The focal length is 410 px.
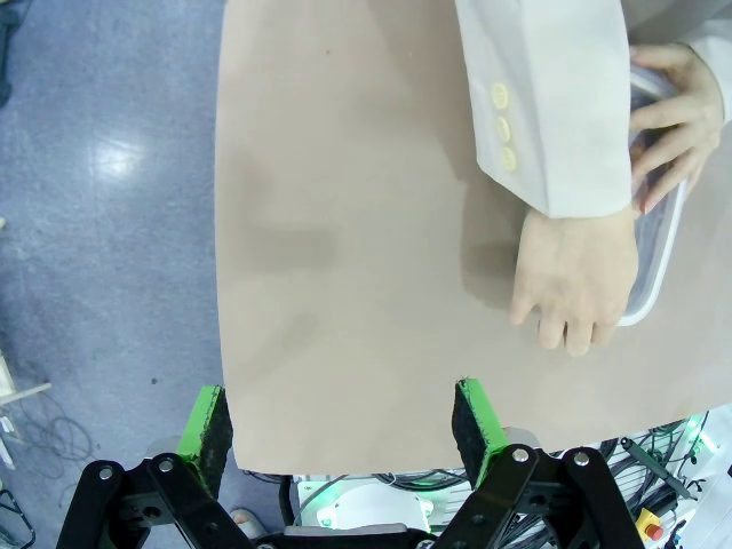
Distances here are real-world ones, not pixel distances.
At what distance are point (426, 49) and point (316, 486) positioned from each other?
595 millimetres

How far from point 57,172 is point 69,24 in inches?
18.89

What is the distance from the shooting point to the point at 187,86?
1.005 m

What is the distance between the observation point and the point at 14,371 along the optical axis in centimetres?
125.7

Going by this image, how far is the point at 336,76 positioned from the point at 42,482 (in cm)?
231.6

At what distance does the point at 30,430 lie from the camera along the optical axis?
4.504 ft

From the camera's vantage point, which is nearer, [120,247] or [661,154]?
[661,154]

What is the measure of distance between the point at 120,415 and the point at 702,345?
172.0 cm

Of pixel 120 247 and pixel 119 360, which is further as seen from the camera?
pixel 119 360

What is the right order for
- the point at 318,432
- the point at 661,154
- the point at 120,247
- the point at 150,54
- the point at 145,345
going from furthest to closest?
the point at 145,345, the point at 120,247, the point at 150,54, the point at 318,432, the point at 661,154

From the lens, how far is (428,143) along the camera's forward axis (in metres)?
0.294

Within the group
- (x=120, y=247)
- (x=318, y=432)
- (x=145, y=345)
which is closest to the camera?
(x=318, y=432)

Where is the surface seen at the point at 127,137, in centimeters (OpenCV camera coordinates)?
(-67.0, -42.5, 103.4)

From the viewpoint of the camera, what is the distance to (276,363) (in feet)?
1.145

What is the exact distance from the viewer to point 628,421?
0.434 metres

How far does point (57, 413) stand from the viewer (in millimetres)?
1347

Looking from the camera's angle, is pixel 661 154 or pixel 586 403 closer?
pixel 661 154

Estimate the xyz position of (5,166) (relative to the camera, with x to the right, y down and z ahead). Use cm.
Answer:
(-118.8, -39.5, 99.8)

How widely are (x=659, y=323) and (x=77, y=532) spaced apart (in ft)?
1.681

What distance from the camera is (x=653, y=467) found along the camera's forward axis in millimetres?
681

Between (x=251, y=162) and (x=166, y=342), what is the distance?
3.814 ft

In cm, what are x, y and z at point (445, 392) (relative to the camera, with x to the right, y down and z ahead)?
(8.4, 10.3, 37.7)

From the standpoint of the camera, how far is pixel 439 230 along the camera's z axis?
1.048ft
